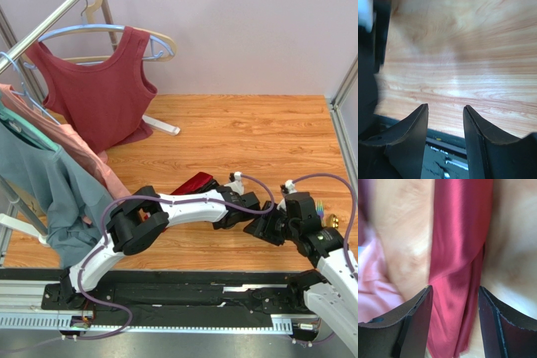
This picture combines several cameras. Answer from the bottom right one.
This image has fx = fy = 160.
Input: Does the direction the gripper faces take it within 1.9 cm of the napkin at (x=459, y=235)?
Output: No.
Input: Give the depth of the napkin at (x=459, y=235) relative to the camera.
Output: Roughly 14.1 cm.
